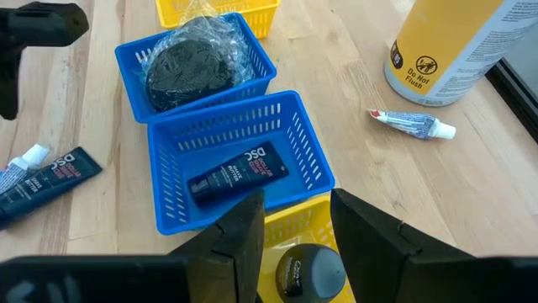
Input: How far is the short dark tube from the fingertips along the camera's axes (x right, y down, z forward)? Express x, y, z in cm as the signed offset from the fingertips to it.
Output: [-4.1, 0.4, 16.6]
